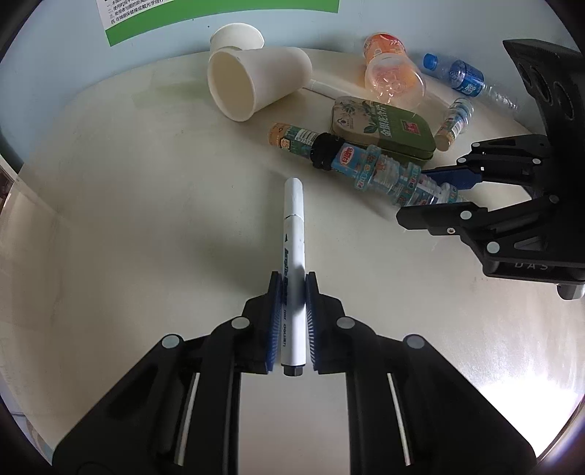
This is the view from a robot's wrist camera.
Looking through the camera, point x=150, y=339 is about 108 millimeters away.
The image puts point x=362, y=262 at a depth of 135 millimeters.
The distance separating point x=362, y=262 and point x=235, y=312 is roughly 82 millimeters.
The direct distance between point x=150, y=339 and point x=309, y=244 works out to 120 millimeters.
The depth at point x=119, y=162 is 173 millimeters.
Seen from the camera, of point x=179, y=250 and point x=182, y=331 the further one is point x=179, y=250.
